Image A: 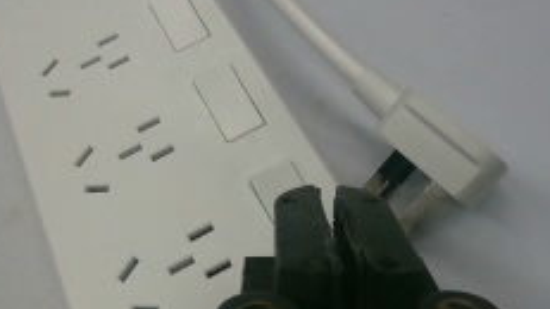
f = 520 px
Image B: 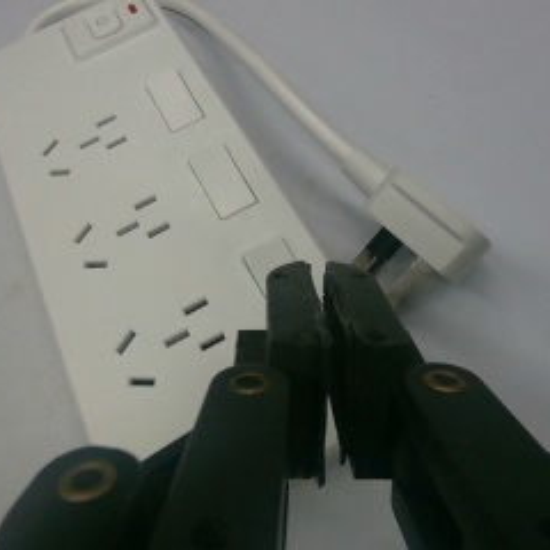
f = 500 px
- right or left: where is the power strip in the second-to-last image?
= left
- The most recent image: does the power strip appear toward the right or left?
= left
